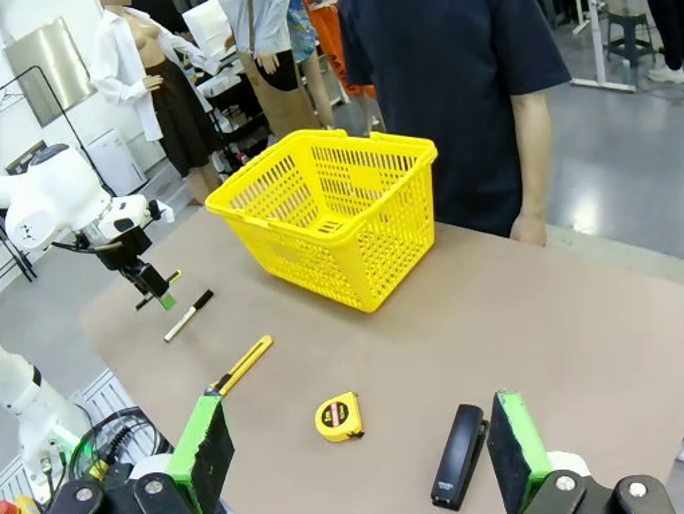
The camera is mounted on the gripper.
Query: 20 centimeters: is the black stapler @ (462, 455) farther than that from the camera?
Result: yes
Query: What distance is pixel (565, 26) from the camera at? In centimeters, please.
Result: 408.4 centimeters
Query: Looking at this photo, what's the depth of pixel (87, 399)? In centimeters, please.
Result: 103.7 centimeters
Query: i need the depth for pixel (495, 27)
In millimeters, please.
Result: 728 millimeters
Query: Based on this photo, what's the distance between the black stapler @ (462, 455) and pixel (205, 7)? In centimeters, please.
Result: 307.1 centimeters
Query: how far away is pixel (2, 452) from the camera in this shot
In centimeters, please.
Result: 205.5 centimeters
